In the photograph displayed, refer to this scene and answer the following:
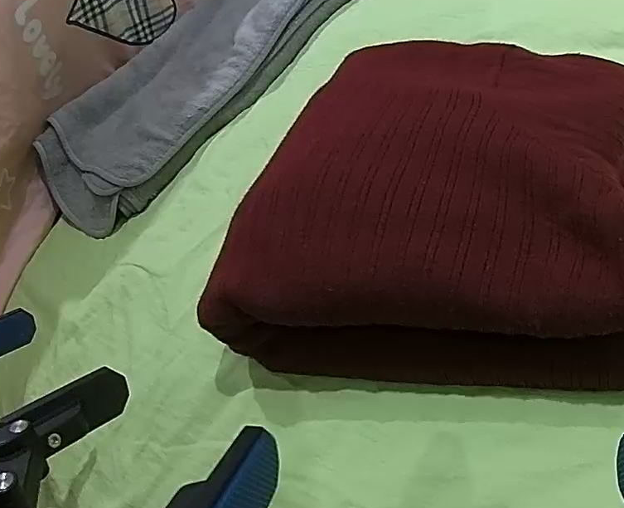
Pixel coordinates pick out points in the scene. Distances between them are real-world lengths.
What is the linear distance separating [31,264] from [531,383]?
60.1cm

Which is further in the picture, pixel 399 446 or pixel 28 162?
pixel 28 162

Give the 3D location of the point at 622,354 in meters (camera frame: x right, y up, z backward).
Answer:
(0.121, -0.039, -0.170)

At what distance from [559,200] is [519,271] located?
0.127 ft

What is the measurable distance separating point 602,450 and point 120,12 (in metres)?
0.766

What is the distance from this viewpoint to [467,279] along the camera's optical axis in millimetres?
192

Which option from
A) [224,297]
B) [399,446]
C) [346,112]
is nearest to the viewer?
[399,446]

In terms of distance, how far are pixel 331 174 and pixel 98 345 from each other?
262mm

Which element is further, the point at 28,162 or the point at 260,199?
the point at 28,162

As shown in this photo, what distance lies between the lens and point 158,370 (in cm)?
33.1

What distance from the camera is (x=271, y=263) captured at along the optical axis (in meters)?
0.242

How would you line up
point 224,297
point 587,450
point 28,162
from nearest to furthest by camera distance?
point 587,450, point 224,297, point 28,162

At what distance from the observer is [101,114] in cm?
65.1

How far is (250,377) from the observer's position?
0.284 meters

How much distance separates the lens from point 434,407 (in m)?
0.215

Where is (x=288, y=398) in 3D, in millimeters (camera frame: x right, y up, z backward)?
(-14, -74, -261)

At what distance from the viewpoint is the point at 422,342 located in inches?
8.76

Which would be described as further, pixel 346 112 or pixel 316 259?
pixel 346 112

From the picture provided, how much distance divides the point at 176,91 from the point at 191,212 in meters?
0.216

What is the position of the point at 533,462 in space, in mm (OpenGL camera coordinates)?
(85, -84, -177)

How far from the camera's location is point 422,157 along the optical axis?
0.243 metres

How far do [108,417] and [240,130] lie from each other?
40.6cm

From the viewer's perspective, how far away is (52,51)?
580 millimetres
